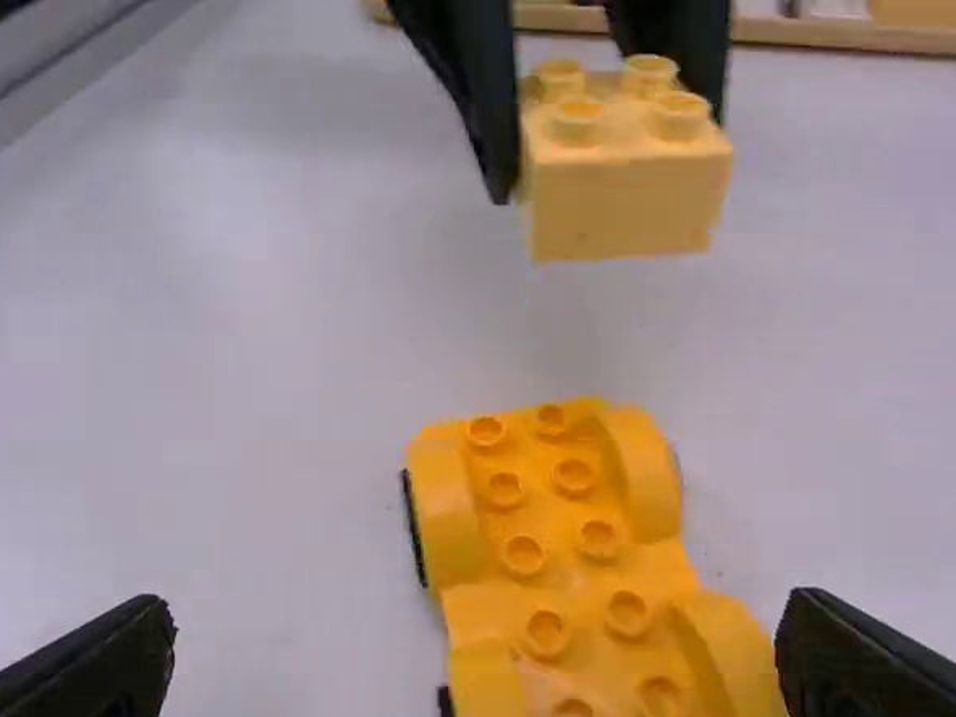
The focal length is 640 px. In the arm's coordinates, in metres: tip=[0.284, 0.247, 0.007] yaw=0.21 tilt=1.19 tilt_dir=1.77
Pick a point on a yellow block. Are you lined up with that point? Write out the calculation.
Yellow block: at (626, 165)
Spot straight below the gripper: (479, 668)
Error right in the picture ≈ 0.022 m
Error up in the picture ≈ 0.055 m
Picture right, in the arm's axes = (cos(yaw), sin(yaw)) = (cos(0.21), sin(0.21)) = (0.978, 0.208)
Picture up, in the arm's axes = (-sin(yaw), cos(yaw)) = (-0.208, 0.978)
Move = error right * picture right + error up * picture up = 0.022 * (0.978, 0.208) + 0.055 * (-0.208, 0.978) = (0.010, 0.058) m
Goal = tip + move = (0.284, 0.247) + (0.010, 0.058) = (0.294, 0.305) m
Length of the move = sqrt(0.010^2 + 0.058^2) = 0.059 m
Lined up (within 0.02 m)? 0.059 >= 0.02, so no
